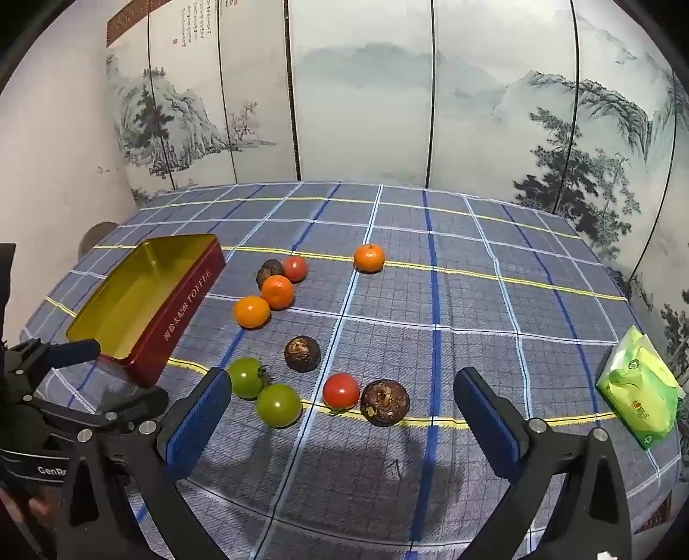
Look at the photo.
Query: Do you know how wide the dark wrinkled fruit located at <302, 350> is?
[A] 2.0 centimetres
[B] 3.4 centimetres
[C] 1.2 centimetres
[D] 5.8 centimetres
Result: B
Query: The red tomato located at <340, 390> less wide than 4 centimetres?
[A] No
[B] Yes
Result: B
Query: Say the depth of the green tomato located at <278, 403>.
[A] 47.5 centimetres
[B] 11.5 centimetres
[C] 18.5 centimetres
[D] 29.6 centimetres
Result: C
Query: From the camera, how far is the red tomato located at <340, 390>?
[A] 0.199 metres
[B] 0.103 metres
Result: A
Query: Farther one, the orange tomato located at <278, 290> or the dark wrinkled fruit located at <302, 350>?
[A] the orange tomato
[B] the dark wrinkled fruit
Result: A
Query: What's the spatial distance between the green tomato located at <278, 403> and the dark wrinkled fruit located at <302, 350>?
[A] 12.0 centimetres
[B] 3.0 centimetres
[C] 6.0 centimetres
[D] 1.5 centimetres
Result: C
